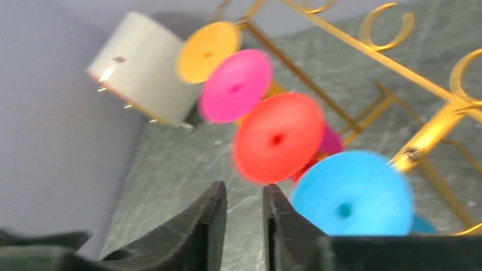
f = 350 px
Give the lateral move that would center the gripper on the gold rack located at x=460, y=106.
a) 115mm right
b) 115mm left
a
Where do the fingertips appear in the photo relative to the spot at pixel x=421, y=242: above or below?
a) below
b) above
b
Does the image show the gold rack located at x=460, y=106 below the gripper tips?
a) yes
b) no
b
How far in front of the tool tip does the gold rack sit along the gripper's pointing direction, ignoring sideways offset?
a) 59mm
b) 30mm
a
